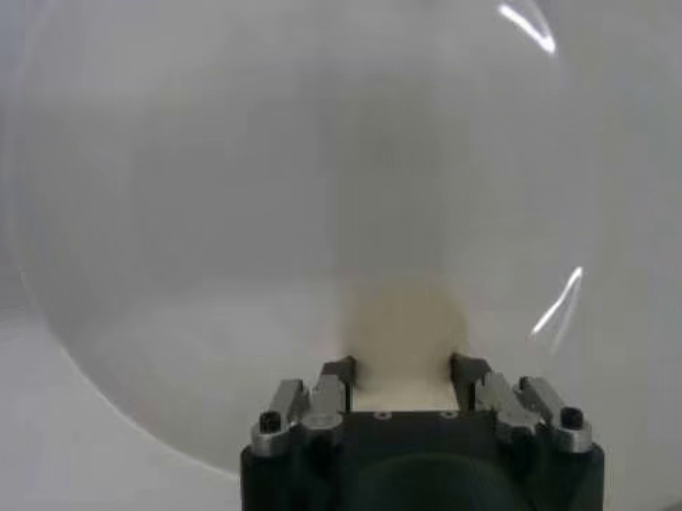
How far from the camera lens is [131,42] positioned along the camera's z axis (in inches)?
8.97

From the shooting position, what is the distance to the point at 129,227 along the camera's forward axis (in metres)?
0.231

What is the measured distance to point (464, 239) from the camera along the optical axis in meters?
0.267

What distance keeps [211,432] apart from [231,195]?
0.398ft

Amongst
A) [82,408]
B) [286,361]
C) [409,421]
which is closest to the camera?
[409,421]

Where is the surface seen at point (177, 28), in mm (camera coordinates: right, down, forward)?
(-79, -111, 232)

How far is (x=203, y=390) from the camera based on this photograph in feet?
0.779

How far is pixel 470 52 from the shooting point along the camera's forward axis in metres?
0.265

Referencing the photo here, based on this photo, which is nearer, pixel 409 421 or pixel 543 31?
pixel 409 421

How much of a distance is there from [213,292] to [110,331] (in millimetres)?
50

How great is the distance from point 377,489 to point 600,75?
0.302 m

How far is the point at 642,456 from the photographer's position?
31.2 cm

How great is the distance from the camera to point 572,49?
11.37 inches

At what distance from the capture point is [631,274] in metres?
0.303

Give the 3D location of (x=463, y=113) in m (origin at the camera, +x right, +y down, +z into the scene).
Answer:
(0.072, -0.083, 0.264)

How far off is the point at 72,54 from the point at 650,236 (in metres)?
0.364

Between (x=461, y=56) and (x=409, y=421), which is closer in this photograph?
(x=409, y=421)

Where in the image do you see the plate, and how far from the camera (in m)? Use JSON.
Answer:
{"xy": [215, 208], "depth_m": 0.239}
